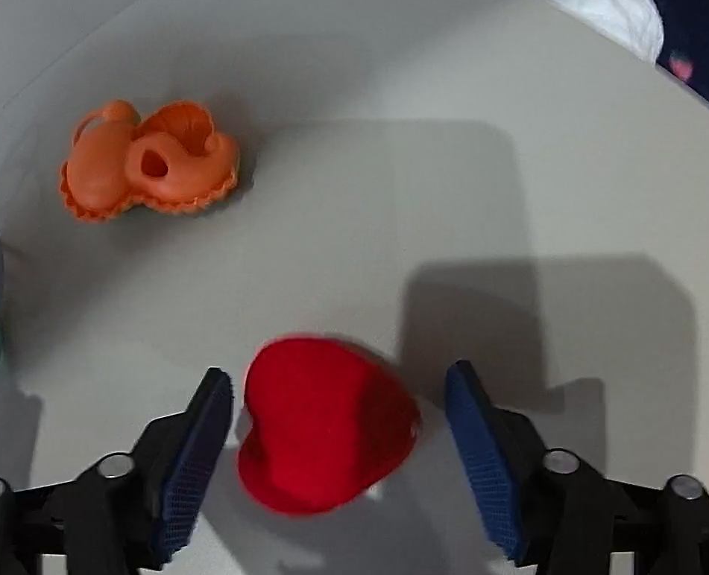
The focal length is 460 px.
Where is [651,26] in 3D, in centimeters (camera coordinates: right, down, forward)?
(21.9, -18.4, 23.8)

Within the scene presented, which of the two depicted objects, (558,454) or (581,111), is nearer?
(558,454)

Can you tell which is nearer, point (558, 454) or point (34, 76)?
point (558, 454)

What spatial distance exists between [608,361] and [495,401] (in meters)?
0.038

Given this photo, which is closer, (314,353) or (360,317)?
(314,353)

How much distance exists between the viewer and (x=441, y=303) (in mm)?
138

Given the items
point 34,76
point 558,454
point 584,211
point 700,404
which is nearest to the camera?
point 558,454

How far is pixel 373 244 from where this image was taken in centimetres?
14.9

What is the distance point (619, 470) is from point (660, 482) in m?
0.016

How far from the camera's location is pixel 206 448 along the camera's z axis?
0.310ft

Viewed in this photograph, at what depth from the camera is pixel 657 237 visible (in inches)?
5.21

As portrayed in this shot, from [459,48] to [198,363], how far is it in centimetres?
16.7

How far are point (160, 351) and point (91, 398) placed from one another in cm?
3.5

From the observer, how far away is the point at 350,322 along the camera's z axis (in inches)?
5.54

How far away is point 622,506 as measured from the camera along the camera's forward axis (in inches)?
2.64

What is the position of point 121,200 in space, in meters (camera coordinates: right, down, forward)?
(-0.088, -0.032, 0.156)

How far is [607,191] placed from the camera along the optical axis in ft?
0.464

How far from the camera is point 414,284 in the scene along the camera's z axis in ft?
0.465

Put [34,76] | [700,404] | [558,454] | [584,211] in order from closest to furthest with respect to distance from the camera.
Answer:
[558,454] < [700,404] < [584,211] < [34,76]

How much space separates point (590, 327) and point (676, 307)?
0.111 feet

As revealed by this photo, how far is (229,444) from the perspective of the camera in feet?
0.434

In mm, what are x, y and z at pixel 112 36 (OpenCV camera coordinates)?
(-160, -165, 238)

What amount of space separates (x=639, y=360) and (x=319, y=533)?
10.8cm
